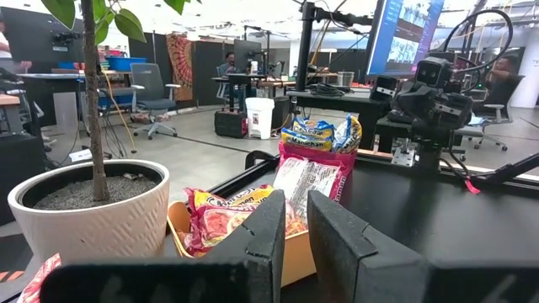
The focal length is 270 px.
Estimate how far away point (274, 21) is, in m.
5.269
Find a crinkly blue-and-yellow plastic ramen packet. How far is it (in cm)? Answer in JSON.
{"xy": [292, 138], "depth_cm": 66.9}
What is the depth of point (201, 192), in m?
0.364
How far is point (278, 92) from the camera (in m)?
5.250
